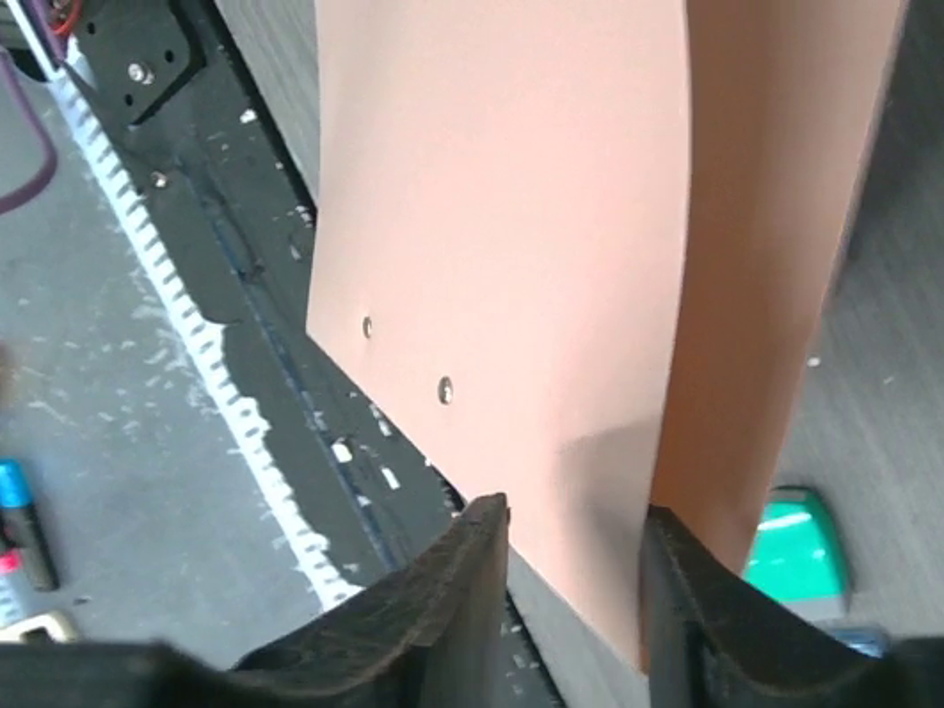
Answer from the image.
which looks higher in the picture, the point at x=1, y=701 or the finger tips the finger tips
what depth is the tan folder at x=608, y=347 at about 6.0 inches
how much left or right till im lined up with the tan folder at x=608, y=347 right by 0.3 inches
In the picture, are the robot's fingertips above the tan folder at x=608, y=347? no
